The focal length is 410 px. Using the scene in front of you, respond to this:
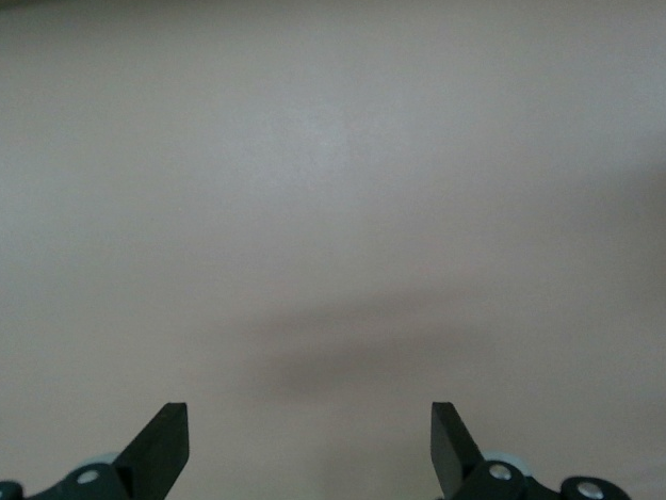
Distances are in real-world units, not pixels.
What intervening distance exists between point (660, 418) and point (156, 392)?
0.82 m

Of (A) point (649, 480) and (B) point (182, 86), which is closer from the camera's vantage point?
(B) point (182, 86)

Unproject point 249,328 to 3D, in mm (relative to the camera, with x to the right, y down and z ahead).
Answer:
(-131, 125, 653)

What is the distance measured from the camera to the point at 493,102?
0.61m

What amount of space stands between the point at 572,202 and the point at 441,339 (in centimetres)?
28.9

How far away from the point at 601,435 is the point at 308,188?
2.035 ft

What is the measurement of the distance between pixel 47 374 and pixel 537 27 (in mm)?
927

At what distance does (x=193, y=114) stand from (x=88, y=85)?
160 mm

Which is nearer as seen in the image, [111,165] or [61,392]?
[111,165]

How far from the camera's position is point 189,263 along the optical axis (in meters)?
0.64

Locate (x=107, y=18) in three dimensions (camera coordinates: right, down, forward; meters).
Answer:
(-0.328, -0.336, 0.601)

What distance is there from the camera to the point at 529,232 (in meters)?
0.63

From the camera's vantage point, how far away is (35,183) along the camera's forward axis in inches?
24.88

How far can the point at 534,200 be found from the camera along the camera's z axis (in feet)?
2.04

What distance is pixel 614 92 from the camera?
60.0cm

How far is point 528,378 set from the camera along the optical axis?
2.145 feet

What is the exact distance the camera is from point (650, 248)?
2.053ft

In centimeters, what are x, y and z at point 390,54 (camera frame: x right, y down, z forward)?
(8.4, -28.4, 60.1)

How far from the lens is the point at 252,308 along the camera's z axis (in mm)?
649

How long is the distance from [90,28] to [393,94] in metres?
0.45

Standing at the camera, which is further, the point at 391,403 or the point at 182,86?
the point at 391,403
